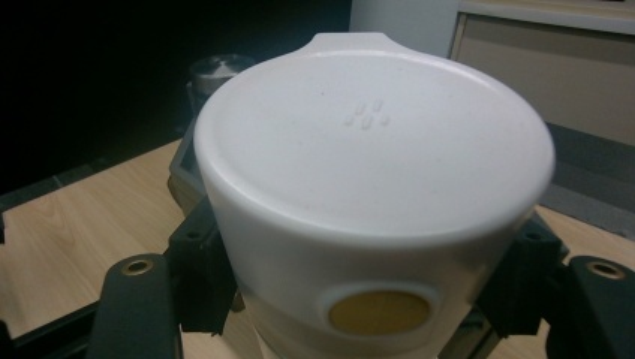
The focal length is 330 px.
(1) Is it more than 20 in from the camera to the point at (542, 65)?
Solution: Yes
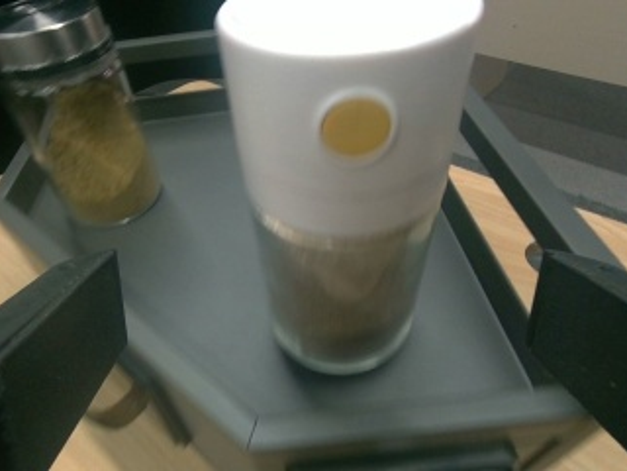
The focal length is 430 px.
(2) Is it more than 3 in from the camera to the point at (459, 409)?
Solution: Yes
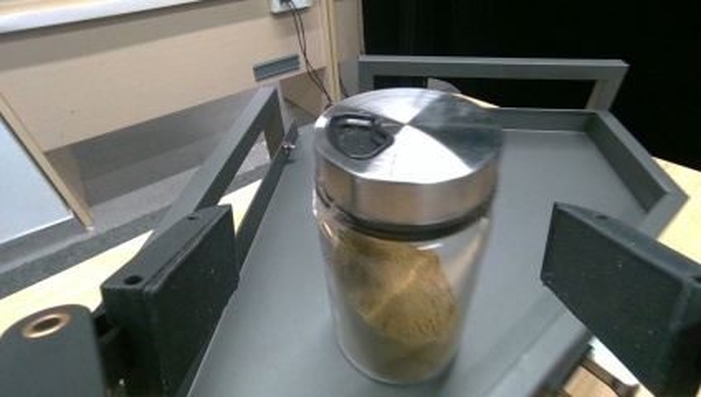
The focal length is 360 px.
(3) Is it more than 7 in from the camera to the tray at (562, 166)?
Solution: Yes
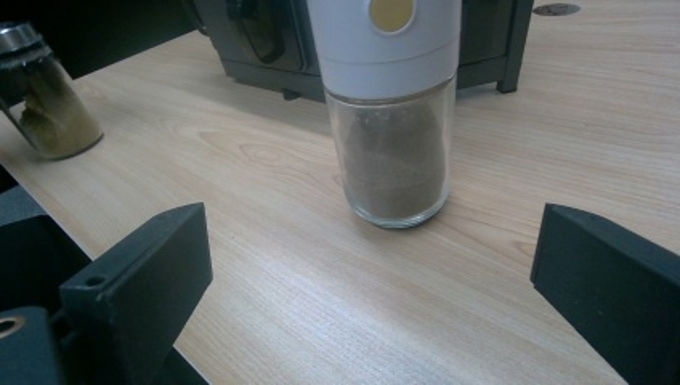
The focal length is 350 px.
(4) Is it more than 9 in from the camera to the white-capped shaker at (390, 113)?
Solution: No
